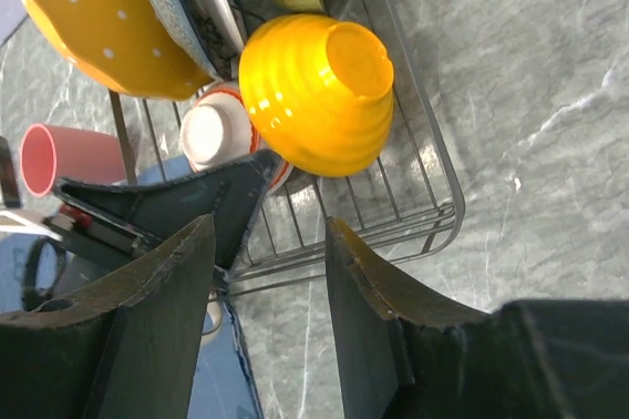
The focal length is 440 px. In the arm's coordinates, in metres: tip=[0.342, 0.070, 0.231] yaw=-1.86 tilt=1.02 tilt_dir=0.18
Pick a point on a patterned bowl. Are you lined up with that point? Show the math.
Patterned bowl: pixel (317, 101)
Going straight down, the gripper lands at: (450, 196)
Offset right in the picture ≈ -0.052 m
Offset up in the picture ≈ 0.062 m
Picture right, in the arm's axes = (cos(yaw), sin(yaw)) = (cos(-1.86), sin(-1.86)) = (-0.285, -0.958)
Picture up, in the arm's axes = (-sin(yaw), cos(yaw)) = (0.958, -0.285)
Move = offset right × picture right + offset up × picture up = -0.052 × (-0.285, -0.958) + 0.062 × (0.958, -0.285) = (0.074, 0.032) m
Goal = tip + move = (0.342, 0.070) + (0.074, 0.032) = (0.416, 0.102) m
Distance to move = √(0.074² + 0.032²) = 0.081 m
Lined up (within 0.02 m)? 0.081 ≥ 0.02, so no
